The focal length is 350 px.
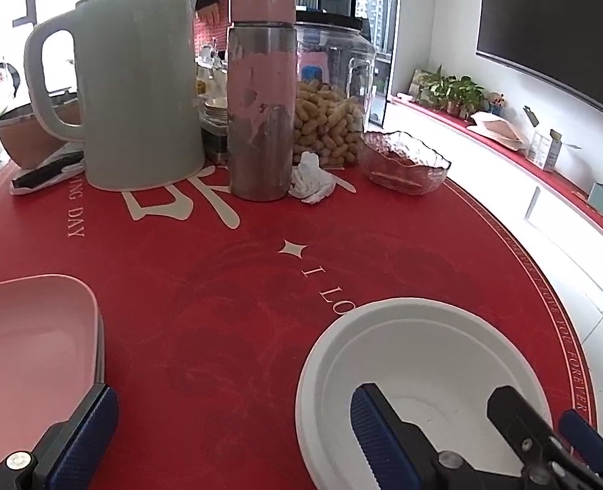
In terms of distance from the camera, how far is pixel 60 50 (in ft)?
8.993

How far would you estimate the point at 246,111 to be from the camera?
0.305 meters

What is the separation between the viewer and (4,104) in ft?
4.708

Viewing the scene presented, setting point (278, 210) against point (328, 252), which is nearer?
point (328, 252)

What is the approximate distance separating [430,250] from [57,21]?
45.2 cm

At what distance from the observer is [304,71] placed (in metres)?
0.419

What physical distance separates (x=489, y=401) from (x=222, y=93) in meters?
0.585

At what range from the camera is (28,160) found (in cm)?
38.8

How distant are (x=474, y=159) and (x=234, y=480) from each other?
1799 mm

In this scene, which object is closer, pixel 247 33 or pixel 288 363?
pixel 288 363

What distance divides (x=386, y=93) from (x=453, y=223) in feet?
6.504

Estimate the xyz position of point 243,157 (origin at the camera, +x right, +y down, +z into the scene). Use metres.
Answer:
(-0.054, -0.087, 0.335)

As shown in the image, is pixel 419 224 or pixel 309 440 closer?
pixel 309 440

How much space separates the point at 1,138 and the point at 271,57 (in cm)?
40.6

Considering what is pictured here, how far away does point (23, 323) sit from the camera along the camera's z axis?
0.529ft

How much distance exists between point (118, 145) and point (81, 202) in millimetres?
76

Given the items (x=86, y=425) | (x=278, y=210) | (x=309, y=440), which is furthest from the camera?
(x=278, y=210)

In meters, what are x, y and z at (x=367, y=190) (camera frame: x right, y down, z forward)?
(0.082, -0.067, 0.420)

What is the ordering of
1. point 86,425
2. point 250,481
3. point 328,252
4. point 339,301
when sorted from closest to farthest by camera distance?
point 86,425 < point 250,481 < point 339,301 < point 328,252

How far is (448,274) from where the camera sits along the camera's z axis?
11.84 inches

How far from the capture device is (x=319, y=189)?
0.368 meters

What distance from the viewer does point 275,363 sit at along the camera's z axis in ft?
0.650

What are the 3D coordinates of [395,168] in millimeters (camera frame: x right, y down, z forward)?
(112, -91, 399)
